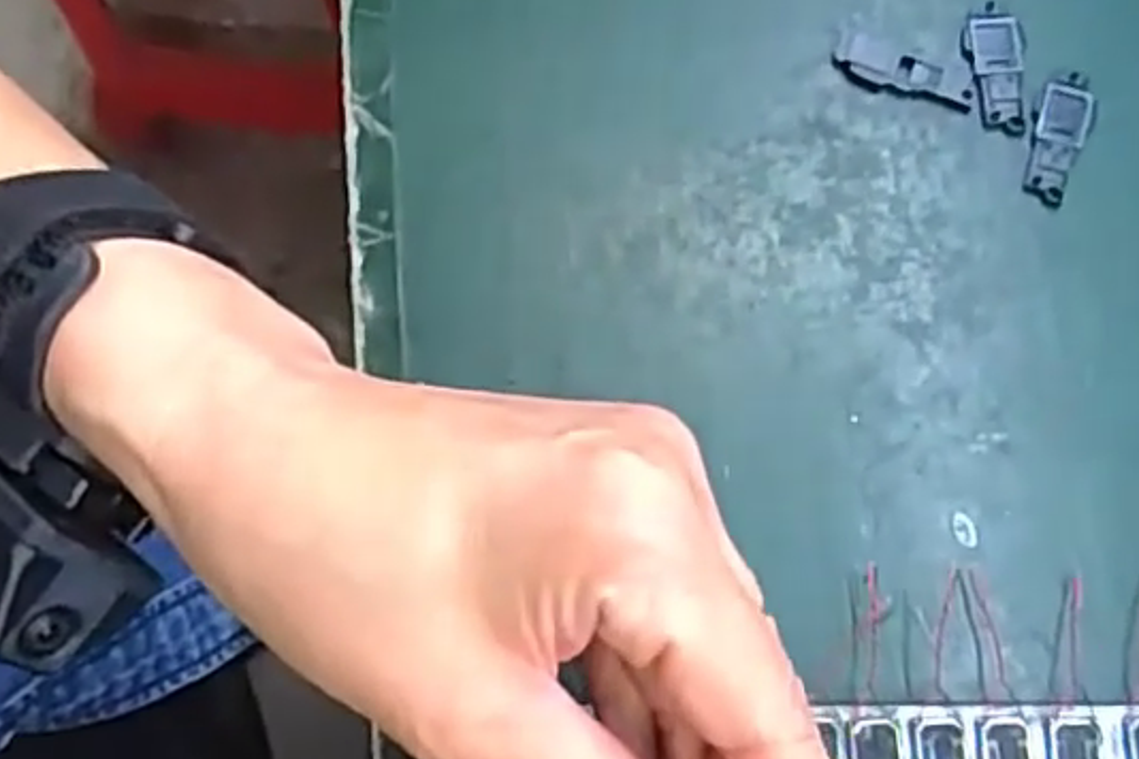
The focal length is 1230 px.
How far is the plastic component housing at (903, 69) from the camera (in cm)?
34.3
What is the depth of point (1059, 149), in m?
0.338
